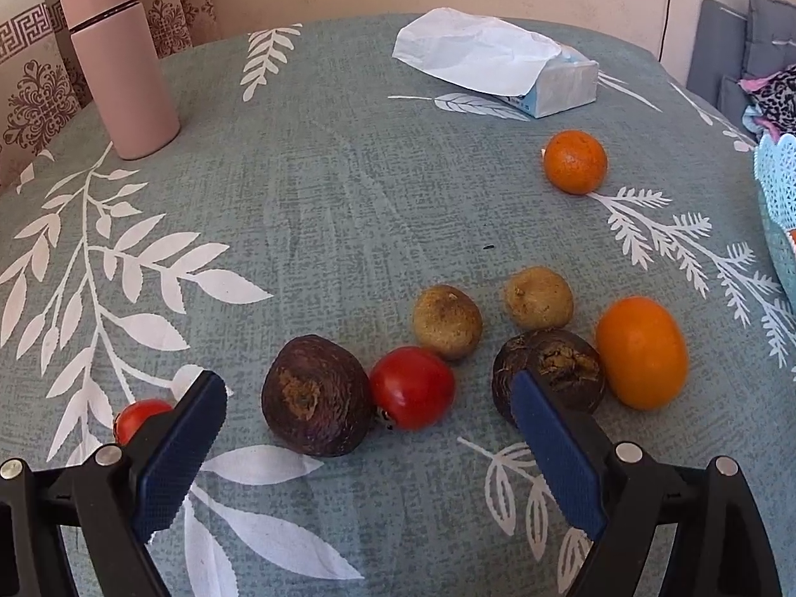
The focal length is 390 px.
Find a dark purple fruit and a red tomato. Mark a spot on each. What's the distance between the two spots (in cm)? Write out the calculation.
Dark purple fruit: pixel (317, 395), depth ≈ 11.5 cm
Red tomato: pixel (412, 383), depth ≈ 11.8 cm
Difference across the image ≈ 3.0 cm
Depth difference = 11.8 − 11.5 = 0.3 cm
Straight-line distance = √(difference across the image² + depth difference²) = √(3.0² + 0.3²) = 3.0 cm
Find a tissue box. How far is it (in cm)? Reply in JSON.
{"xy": [567, 80], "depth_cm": 25.3}
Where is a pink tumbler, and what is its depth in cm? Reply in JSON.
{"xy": [106, 17], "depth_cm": 19.4}
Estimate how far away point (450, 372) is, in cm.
12.4
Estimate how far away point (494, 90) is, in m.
0.245
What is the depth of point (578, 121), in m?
0.262
